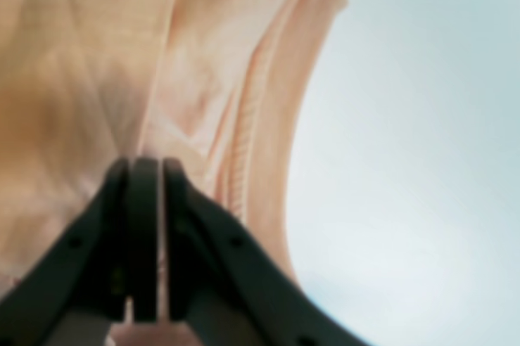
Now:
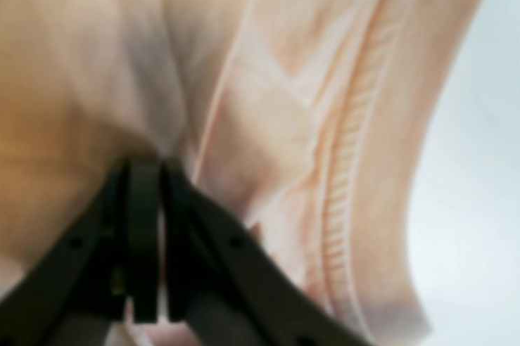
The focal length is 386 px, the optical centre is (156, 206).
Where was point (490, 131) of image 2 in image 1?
[331, 168]
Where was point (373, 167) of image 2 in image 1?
[257, 194]
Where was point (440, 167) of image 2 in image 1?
[302, 192]
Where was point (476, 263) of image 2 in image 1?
[340, 260]
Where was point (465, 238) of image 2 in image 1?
[329, 242]
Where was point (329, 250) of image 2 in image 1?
hidden
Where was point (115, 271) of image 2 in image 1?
on the gripper
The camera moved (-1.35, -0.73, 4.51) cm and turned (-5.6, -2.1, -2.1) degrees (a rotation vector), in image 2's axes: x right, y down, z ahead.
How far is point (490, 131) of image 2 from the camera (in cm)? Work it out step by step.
In image 1: (331, 168)
Lens distortion: small
Corrected for the turn = (331, 168) rotated by (5.6, 2.1, 2.1) degrees = (353, 135)
Disparity in x = 353 − 490 = -137 px
Pixels from centre = 353 − 156 = 197 px
Depth = (focal length × move right − pixels from centre × move ahead) ÷ disparity = (386 × (-1.35) − 197 × 4.51) ÷ (-137) = (-521.1 − 888.47) ÷ (-137) = -1409.57 ÷ (-137) = 10.3 cm
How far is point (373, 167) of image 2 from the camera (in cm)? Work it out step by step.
In image 1: (257, 194)
Lens distortion: small
Corrected for the turn = (257, 194) rotated by (5.6, 2.1, 2.1) degrees = (274, 160)
Disparity in x = 274 − 373 = -99 px
Pixels from centre = 274 − 156 = 118 px
Depth = (focal length × move right − pixels from centre × move ahead) ÷ disparity = (386 × (-1.35) − 118 × 4.51) ÷ (-99) = (-521.1 − 532.18) ÷ (-99) = -1053.28 ÷ (-99) = 10.6 cm
